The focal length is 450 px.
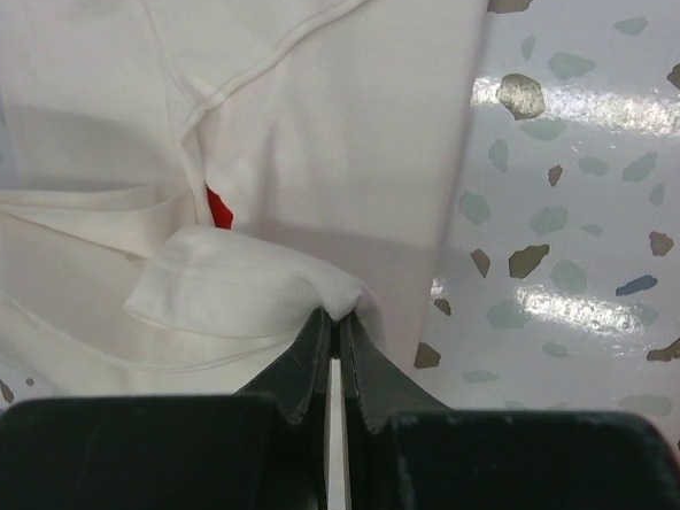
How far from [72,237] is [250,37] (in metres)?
0.122

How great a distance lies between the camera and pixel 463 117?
19.5cm

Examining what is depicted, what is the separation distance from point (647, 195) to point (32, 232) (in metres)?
0.259

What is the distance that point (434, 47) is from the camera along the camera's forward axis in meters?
0.192

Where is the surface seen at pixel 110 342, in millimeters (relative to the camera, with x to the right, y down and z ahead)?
(-97, 37, 189)

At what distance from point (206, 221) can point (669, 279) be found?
8.35 inches

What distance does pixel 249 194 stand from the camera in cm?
22.9

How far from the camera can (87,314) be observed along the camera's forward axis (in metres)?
0.192

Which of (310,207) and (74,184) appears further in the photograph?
(74,184)

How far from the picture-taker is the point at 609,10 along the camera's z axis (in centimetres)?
17.2

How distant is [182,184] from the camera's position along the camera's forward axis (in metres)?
0.231

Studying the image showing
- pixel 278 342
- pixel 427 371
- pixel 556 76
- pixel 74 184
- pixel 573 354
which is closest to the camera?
pixel 278 342

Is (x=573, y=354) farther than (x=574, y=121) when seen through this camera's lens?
Yes

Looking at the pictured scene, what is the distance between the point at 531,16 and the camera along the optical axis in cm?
17.9

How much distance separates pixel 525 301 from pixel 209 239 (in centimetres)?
14.2

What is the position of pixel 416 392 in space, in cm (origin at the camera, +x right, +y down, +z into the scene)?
(1.4, 2.5, 8.2)

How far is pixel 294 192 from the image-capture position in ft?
0.738

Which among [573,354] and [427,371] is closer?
[573,354]

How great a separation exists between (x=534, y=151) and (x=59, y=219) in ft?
0.677

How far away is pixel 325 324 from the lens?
0.417 ft

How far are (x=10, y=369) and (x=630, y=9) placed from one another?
0.413 metres

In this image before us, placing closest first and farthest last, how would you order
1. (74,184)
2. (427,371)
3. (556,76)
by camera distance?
(556,76), (427,371), (74,184)

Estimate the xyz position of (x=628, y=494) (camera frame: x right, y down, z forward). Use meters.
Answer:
(0.019, 0.016, 0.029)
